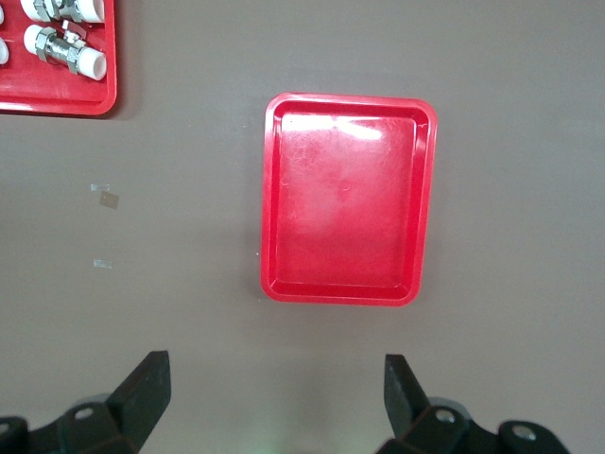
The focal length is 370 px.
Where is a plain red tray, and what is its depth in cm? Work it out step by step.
Location: (350, 158)
Endpoints: (342, 303), (352, 97)
Size in the image = √((352 − 342)² + (303 − 97)²) = 206 px
True size ≈ 32.7 cm
Distance = focal length × true size ÷ size in the image = 370 × 32.7 ÷ 206 = 58.7 cm
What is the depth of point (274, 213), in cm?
59.4
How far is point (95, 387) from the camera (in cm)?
66.2
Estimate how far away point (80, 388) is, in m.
0.661
